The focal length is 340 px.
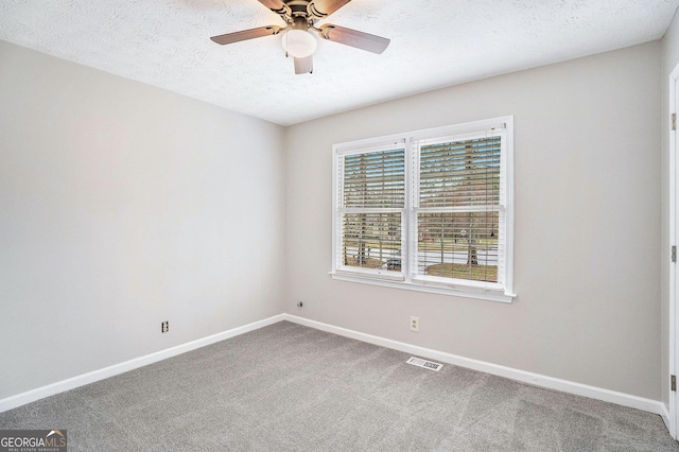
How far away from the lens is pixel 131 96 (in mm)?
3000

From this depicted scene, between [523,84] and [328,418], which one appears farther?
[523,84]

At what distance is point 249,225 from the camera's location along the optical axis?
407cm

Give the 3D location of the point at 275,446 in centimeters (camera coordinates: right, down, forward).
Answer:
(-37, 128, 198)

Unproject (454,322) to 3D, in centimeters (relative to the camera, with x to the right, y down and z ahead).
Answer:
(105, 88, 311)

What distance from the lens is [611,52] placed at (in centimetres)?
244

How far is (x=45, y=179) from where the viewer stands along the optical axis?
2529mm

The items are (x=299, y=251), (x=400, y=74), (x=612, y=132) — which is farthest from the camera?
(x=299, y=251)

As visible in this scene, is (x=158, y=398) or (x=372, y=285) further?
(x=372, y=285)

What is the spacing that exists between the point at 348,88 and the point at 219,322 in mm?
2782

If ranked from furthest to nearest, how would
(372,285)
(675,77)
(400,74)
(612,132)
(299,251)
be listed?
(299,251) → (372,285) → (400,74) → (612,132) → (675,77)

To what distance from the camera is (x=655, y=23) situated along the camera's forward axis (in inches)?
83.1

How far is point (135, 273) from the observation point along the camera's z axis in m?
3.04

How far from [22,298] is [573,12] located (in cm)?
409

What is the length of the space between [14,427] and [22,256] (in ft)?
3.65

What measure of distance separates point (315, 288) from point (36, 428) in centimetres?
265

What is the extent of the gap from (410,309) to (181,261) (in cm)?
233

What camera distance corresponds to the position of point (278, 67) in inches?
109

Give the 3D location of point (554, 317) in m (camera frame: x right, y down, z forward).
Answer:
(1.67, 0.71, 2.64)

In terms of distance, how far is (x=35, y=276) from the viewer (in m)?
2.49

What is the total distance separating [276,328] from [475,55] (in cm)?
345

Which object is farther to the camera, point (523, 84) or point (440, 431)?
point (523, 84)

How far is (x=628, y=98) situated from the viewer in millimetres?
2377
